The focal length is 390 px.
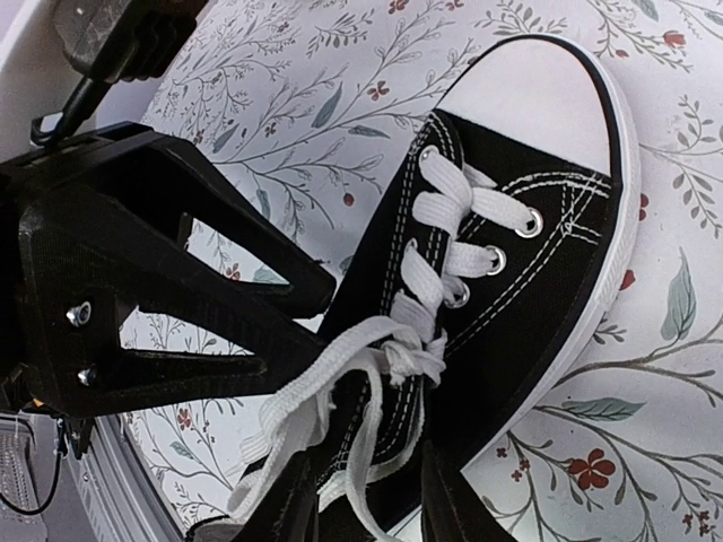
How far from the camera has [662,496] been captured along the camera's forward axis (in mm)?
85

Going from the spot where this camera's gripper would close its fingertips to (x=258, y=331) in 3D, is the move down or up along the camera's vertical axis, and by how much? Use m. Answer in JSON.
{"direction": "up", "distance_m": 0.038}

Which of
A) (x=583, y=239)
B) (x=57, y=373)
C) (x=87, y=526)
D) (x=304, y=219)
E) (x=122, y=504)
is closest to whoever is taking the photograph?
(x=57, y=373)

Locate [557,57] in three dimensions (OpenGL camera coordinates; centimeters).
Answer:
(6.6, 7.2, -10.7)

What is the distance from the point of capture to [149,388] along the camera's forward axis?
3.41 inches

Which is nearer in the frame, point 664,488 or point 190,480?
point 664,488

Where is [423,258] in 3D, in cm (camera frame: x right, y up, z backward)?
(1.8, 0.3, -11.3)

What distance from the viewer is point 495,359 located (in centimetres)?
11.0

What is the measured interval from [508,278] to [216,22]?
1.654 ft

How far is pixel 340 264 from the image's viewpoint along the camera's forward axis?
0.606 feet

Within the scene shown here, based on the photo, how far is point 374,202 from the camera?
0.18 m

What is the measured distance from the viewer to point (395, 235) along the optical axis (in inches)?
5.22

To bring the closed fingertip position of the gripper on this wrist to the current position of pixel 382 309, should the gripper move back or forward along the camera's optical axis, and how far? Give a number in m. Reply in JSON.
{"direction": "forward", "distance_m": 0.034}

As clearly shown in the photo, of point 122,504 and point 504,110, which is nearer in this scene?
point 504,110

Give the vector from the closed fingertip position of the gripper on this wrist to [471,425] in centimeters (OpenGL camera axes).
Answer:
(3.2, 0.5, -1.4)

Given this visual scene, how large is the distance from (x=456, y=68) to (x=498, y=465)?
0.18 meters

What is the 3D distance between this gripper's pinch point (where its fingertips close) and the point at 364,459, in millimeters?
6

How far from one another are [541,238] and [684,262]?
0.194 ft

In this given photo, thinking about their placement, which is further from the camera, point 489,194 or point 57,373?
point 489,194

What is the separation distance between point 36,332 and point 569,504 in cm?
16.5

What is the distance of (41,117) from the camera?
3.12 inches

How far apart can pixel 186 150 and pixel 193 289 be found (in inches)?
2.65

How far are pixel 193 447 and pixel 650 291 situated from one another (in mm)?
257

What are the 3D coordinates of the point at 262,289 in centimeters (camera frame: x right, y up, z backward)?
(-3.6, -0.8, -13.5)

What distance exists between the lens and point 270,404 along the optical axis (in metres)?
0.10

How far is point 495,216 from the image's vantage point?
0.11 m

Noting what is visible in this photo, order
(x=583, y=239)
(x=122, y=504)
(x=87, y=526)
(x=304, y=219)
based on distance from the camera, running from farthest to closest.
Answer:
(x=87, y=526)
(x=122, y=504)
(x=304, y=219)
(x=583, y=239)
